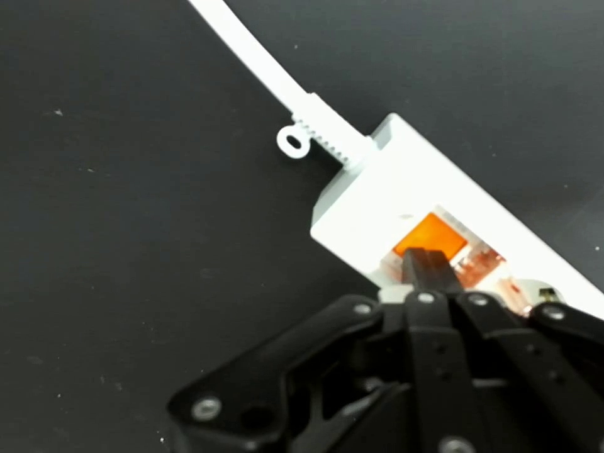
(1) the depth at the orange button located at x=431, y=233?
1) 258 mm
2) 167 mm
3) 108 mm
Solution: 2) 167 mm
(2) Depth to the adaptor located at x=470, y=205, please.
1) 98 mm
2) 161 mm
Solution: 2) 161 mm
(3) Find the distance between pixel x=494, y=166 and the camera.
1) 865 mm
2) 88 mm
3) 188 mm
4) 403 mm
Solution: 3) 188 mm
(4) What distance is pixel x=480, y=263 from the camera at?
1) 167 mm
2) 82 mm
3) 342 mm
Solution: 1) 167 mm
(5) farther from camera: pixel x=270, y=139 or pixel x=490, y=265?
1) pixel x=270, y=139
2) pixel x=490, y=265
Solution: 1) pixel x=270, y=139
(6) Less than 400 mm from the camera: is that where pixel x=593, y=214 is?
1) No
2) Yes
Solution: 2) Yes
